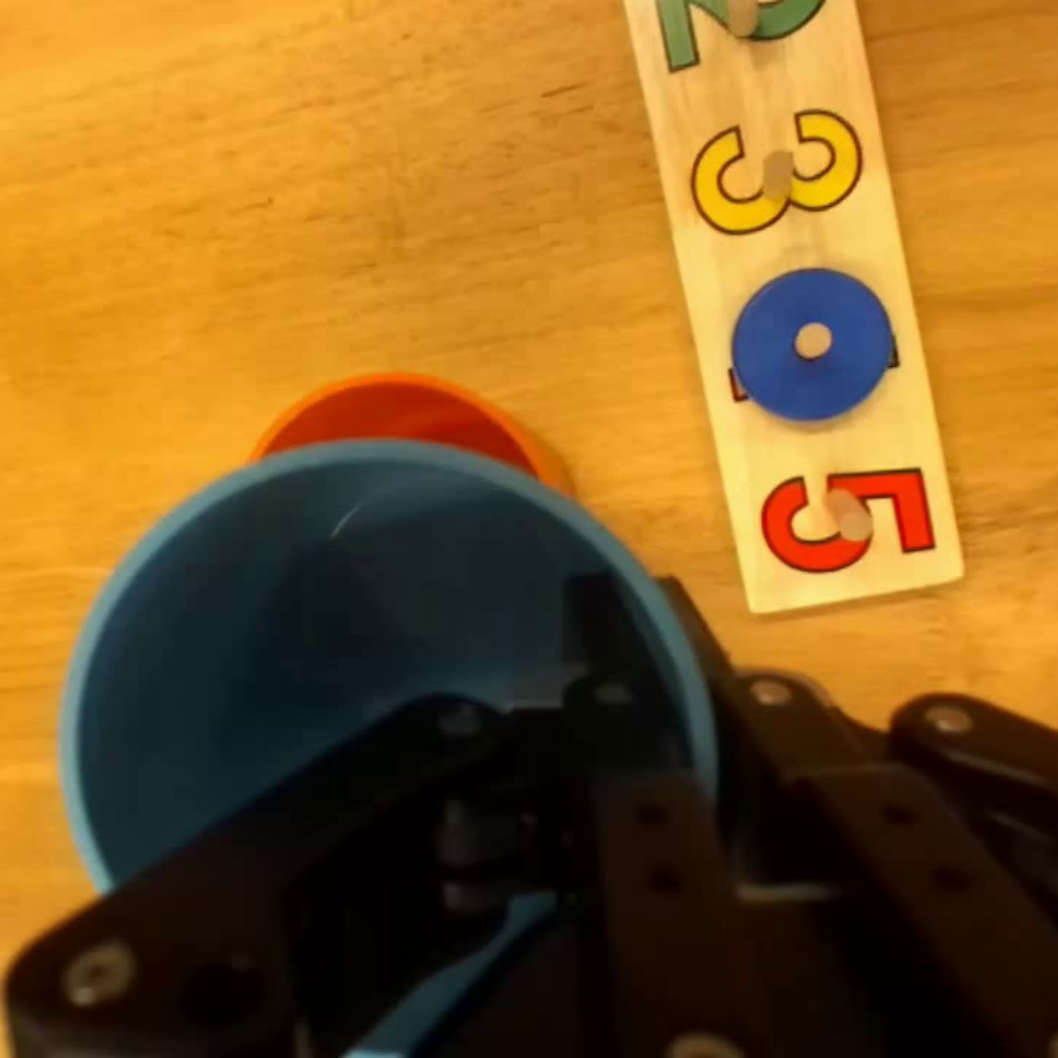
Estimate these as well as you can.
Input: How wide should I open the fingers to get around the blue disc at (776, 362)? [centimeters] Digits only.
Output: 3.9
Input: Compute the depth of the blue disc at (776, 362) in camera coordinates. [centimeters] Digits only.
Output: 27.3
